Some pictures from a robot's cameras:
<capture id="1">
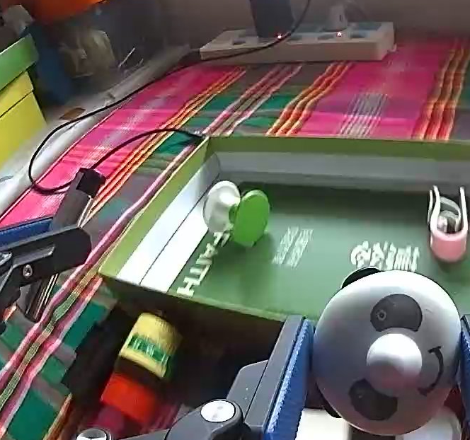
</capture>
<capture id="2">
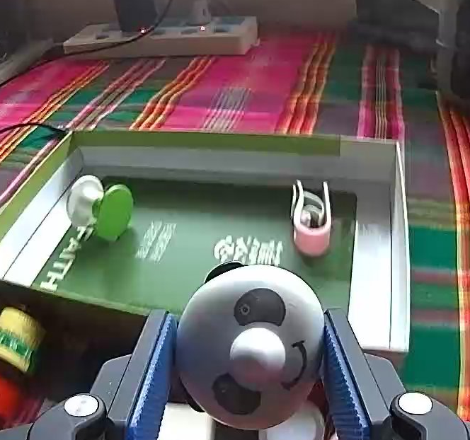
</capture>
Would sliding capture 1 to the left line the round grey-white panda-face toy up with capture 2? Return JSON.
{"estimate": "yes"}
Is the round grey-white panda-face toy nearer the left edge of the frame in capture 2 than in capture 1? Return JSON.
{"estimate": "yes"}
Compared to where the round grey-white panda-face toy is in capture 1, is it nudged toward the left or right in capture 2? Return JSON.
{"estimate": "left"}
